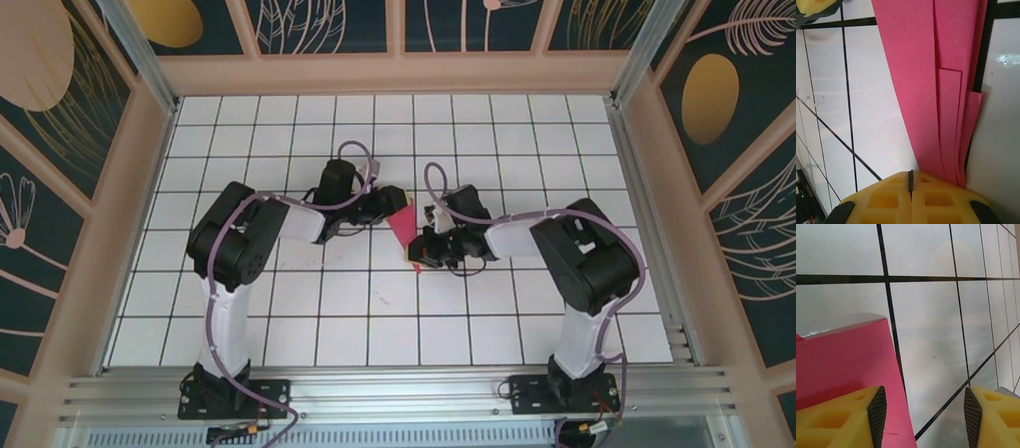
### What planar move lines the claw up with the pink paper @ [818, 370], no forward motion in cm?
left: 4.2 cm, up: 1.5 cm

